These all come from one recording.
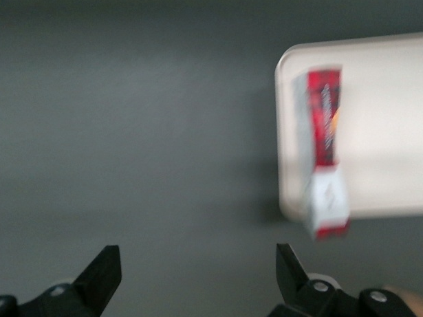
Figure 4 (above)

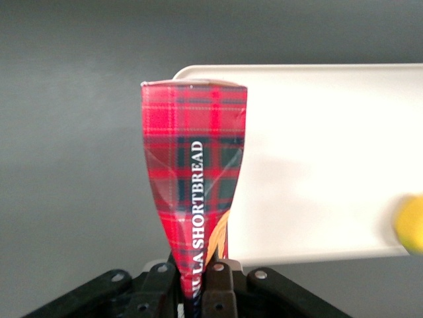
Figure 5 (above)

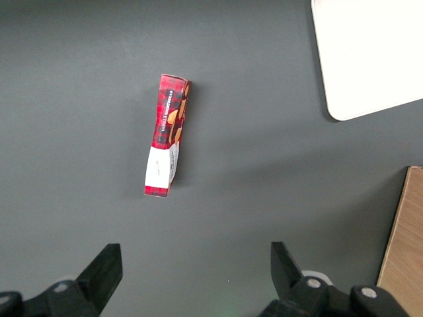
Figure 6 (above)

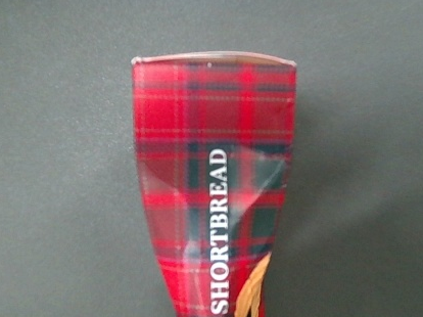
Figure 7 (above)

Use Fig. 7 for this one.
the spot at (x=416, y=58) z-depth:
7.7 inches
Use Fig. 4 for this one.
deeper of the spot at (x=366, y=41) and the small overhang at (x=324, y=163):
the spot at (x=366, y=41)
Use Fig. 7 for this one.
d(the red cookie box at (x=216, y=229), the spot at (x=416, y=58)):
6.0 inches
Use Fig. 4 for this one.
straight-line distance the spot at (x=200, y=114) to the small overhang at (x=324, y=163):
8.1 inches
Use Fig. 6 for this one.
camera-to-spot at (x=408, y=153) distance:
22.2 inches
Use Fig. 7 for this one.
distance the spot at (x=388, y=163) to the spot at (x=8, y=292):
8.7 inches
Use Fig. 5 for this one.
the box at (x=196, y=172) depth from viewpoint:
4.0 inches
